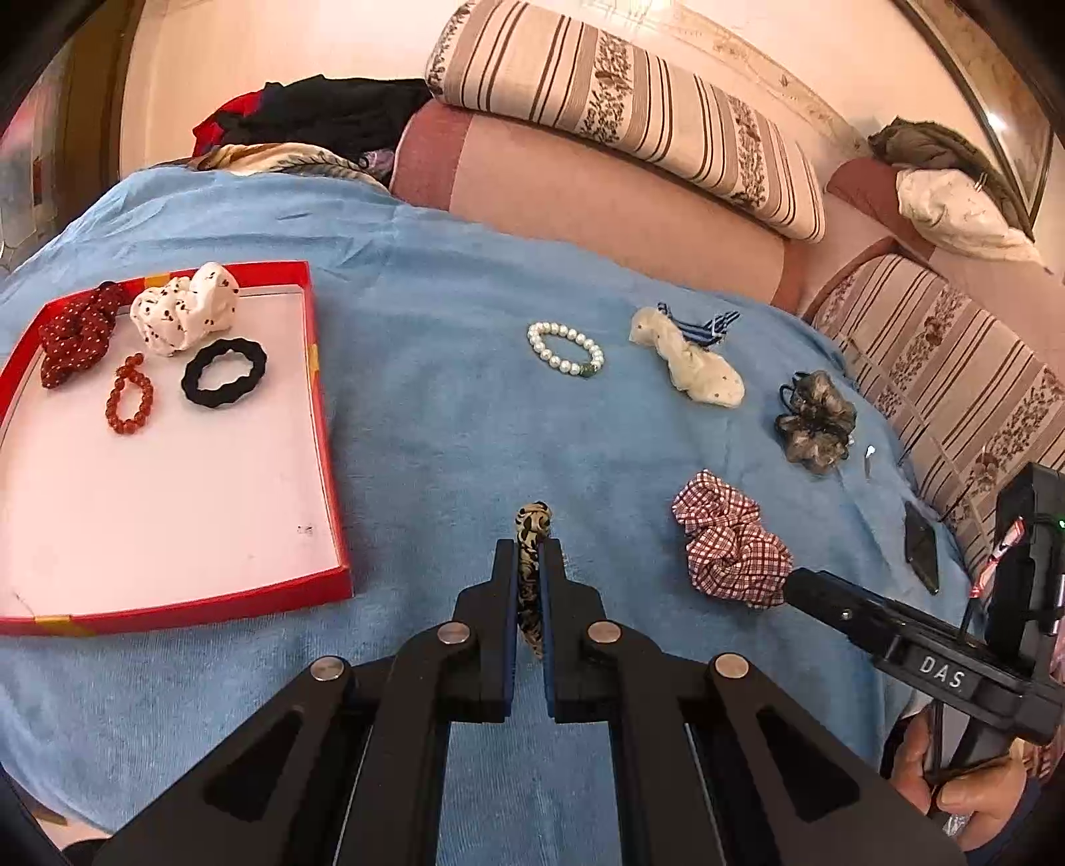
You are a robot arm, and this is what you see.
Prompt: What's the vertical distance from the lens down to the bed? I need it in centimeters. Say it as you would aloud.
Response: Seventeen centimetres

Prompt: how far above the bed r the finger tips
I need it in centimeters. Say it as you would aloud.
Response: Six centimetres

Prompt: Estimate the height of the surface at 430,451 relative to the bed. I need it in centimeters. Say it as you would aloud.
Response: Zero centimetres

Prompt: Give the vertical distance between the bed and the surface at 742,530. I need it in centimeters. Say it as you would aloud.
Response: Three centimetres

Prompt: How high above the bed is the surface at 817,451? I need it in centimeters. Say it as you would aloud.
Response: Two centimetres

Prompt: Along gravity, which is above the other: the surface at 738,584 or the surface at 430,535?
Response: The surface at 738,584

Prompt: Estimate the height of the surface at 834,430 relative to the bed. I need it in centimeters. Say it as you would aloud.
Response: Four centimetres

